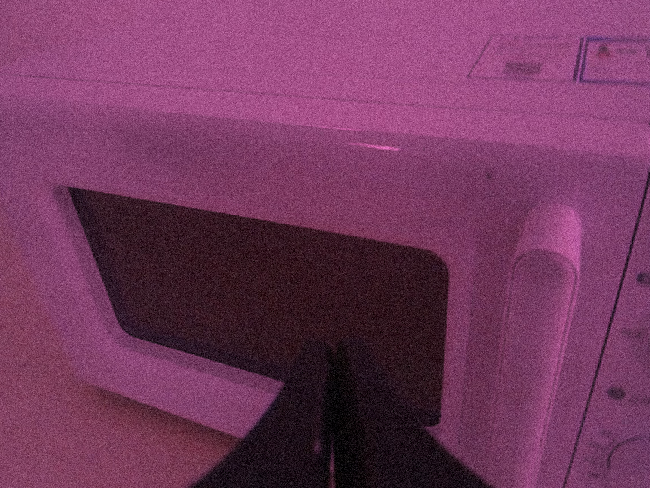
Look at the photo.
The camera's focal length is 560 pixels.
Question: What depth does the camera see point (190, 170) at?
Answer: ~0.261 metres

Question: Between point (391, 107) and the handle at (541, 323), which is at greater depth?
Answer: Point (391, 107)

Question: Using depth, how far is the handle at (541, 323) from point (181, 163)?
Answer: ~0.170 metres

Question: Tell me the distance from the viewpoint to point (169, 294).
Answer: ~0.348 metres

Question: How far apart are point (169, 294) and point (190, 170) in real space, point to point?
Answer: ~0.114 metres

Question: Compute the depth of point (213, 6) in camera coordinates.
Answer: ~0.440 metres

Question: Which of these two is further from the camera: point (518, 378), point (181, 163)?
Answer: Point (181, 163)

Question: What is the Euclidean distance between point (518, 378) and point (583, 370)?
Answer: ~0.046 metres

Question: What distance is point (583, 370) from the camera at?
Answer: ~0.232 metres

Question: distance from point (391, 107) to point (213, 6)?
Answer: ~0.272 metres

